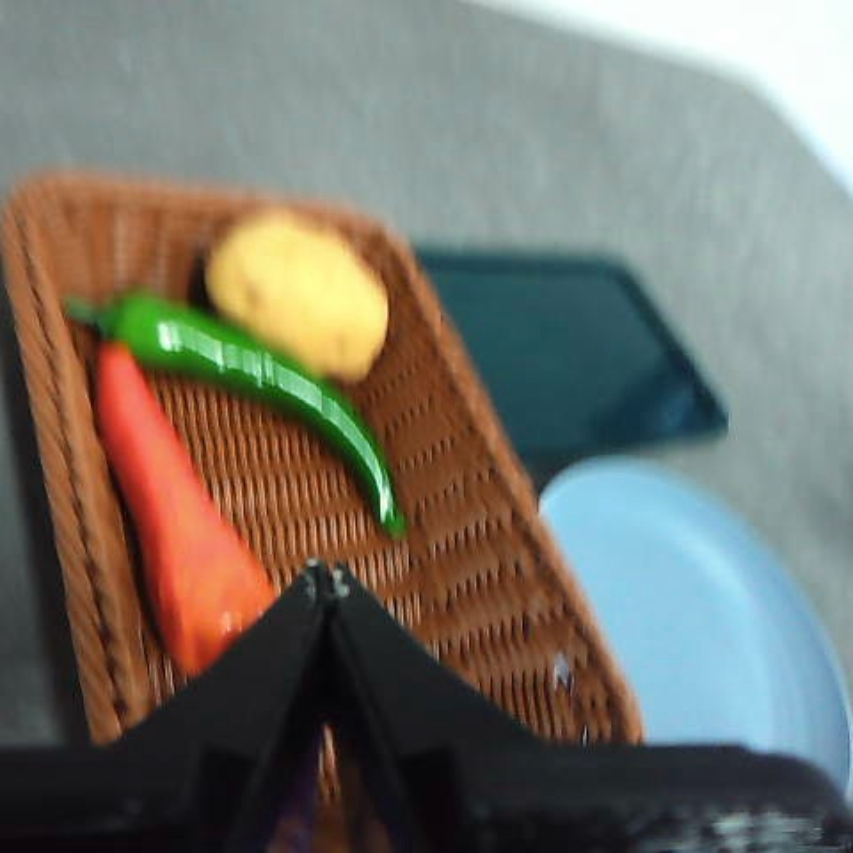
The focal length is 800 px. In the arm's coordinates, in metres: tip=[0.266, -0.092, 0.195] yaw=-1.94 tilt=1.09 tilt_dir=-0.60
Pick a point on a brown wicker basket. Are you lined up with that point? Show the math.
Brown wicker basket: at (477, 578)
Spot straight below the gripper: (102, 839)
Error right in the image ~ 0.131 m
Error up in the image ~ 0.102 m
Image right, in the arm's axes = (cos(yaw), sin(yaw)) = (cos(-1.94), sin(-1.94)) = (-0.361, -0.933)
Image up, in the arm's axes = (-sin(yaw), cos(yaw)) = (0.933, -0.361)
Move = error right * image right + error up * image up = 0.131 * (-0.361, -0.933) + 0.102 * (0.933, -0.361) = (0.048, -0.159) m
Goal = tip + move = (0.266, -0.092) + (0.048, -0.159) = (0.314, -0.251) m
Length of the move = sqrt(0.048**2 + (-0.159)**2) = 0.166 m
Lined up (within 0.02 m)? 0.166 >= 0.02, so no
